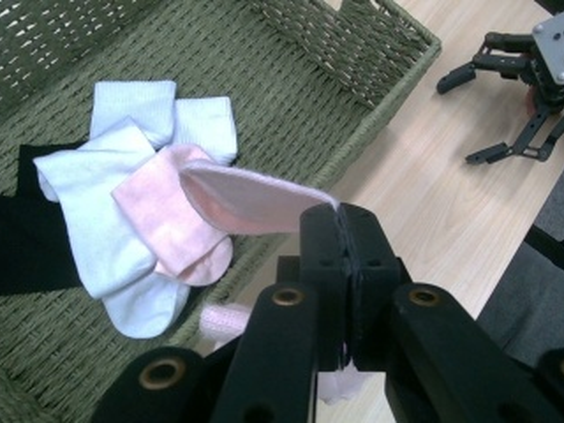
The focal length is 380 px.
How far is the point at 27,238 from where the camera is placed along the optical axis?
0.290m

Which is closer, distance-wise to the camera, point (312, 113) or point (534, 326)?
point (312, 113)

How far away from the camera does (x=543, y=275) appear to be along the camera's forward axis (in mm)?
455

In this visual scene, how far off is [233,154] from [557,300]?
1.372 feet

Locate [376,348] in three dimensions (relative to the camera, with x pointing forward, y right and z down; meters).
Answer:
(0.082, 0.020, 0.030)

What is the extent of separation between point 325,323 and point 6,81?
35.4 cm

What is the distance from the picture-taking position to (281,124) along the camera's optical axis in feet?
1.200

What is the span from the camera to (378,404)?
1.044ft

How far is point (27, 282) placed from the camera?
293 mm

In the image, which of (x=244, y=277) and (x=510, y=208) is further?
(x=510, y=208)

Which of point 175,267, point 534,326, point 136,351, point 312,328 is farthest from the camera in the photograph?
point 534,326

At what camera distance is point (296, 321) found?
0.065 metres

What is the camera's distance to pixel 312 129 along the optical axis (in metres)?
0.370

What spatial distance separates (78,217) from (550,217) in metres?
1.329

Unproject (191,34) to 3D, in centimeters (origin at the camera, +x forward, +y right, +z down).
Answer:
(37.7, -8.9, -17.3)

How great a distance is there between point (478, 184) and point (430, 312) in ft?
1.212

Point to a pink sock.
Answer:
[251, 200]

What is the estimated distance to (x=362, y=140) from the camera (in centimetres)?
26.7
